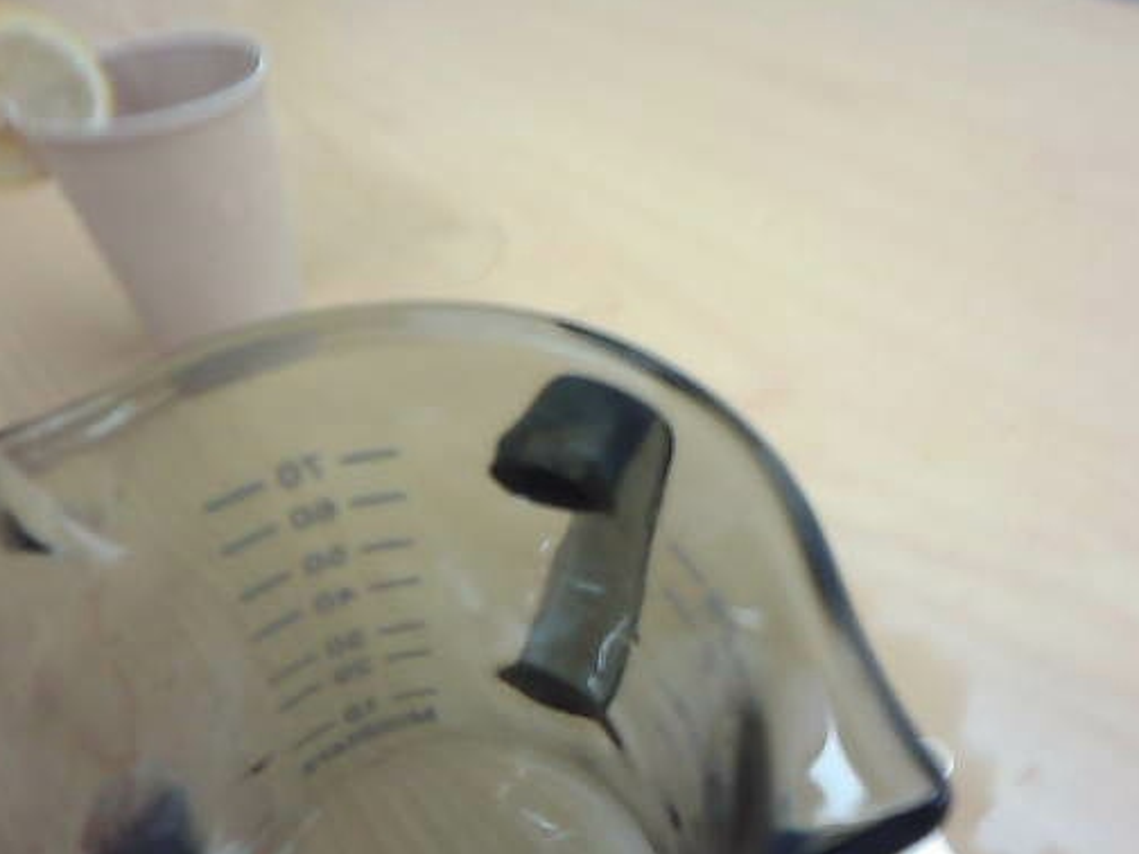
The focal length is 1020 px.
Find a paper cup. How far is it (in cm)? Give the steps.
Location: (175, 181)
Opposite edges: (119, 45), (198, 333)
Size in pixels = sqrt((198 - 119)^2 + (333 - 45)^2) = 299 px
Real size: about 9.7 cm
Depth = focal length * real size / size in pixels = 1020 * 9.7 / 299 = 33.1 cm
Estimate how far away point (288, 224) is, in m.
0.366
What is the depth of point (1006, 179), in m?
0.411
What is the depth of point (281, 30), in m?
0.625
